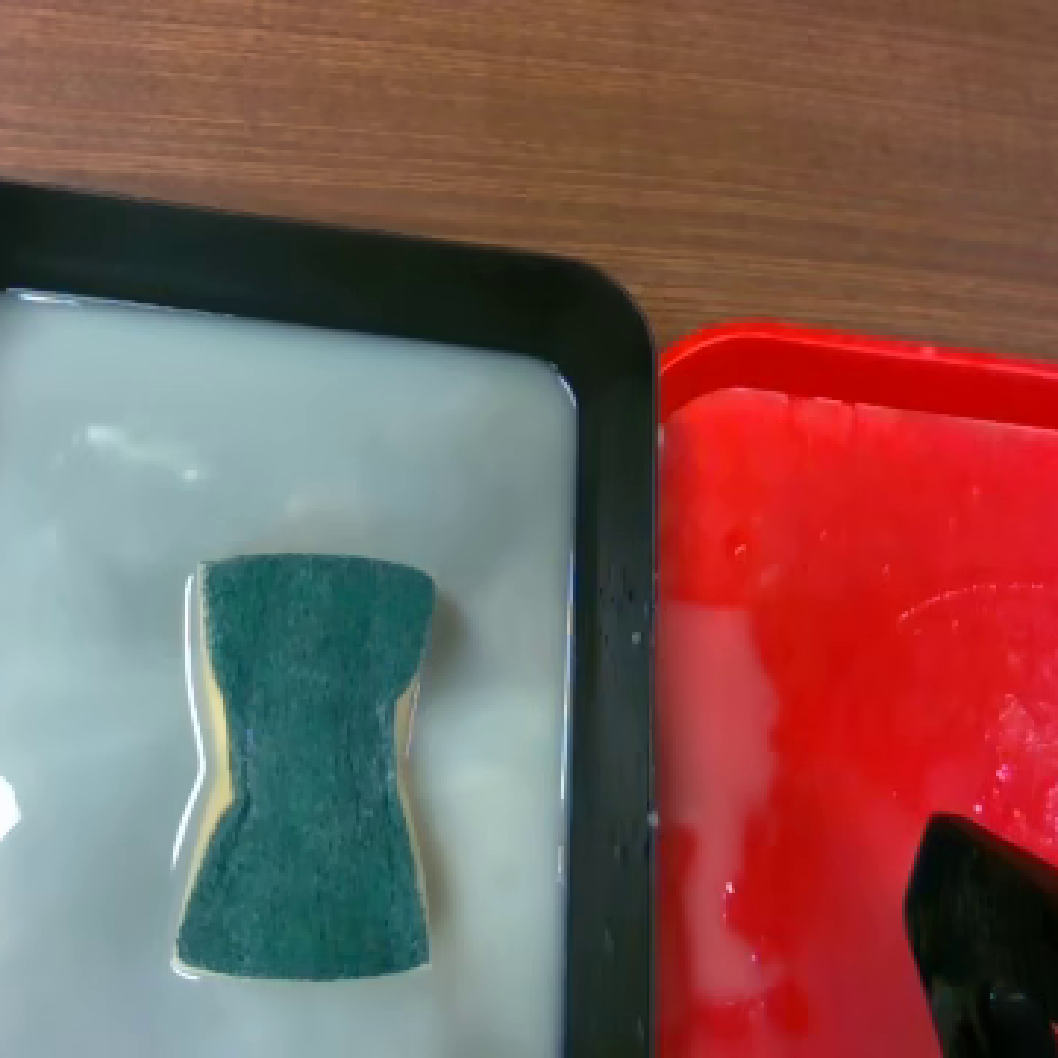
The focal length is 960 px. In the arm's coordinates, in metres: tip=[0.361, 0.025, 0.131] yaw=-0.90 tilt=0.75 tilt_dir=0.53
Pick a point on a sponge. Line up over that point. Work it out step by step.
Sponge: pixel (304, 900)
Where the gripper would land: (359, 838)
Offset right in the picture ≈ -0.011 m
Offset up in the picture ≈ -0.013 m
Picture right, in the arm's axes = (cos(yaw), sin(yaw)) = (cos(-0.90), sin(-0.90)) = (0.622, -0.783)
Picture up, in the arm's axes = (-sin(yaw), cos(yaw)) = (0.783, 0.622)
Move = offset right × picture right + offset up × picture up = -0.011 × (0.622, -0.783) + (-0.013) × (0.783, 0.622) = (-0.017, 0.001) m
Goal = tip + move = (0.361, 0.025) + (-0.017, 0.001) = (0.344, 0.026) m
Distance to move = √((-0.017)² + 0.001²) = 0.017 m
Lined up before moving (within 0.02 m)? 0.017 < 0.02, so yes
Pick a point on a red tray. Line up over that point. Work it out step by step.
Red tray: pixel (1015, 562)
Where the gripper would land: (359, 838)
Offset right in the picture ≈ 0.189 m
Offset up in the picture ≈ 0.076 m
Picture right, in the arm's axes = (cos(yaw), sin(yaw)) = (cos(-0.90), sin(-0.90)) = (0.622, -0.783)
Picture up, in the arm's axes = (-sin(yaw), cos(yaw)) = (0.783, 0.622)
Move = offset right × picture right + offset up × picture up = 0.189 × (0.622, -0.783) + 0.076 × (0.783, 0.622) = (0.177, -0.101) m
Goal = tip + move = (0.361, 0.025) + (0.177, -0.101) = (0.538, -0.076) m
Distance to move = √(0.177² + (-0.101)²) = 0.204 m
Lined up before moving (within 0.02 m)? 0.204 ≥ 0.02, so no
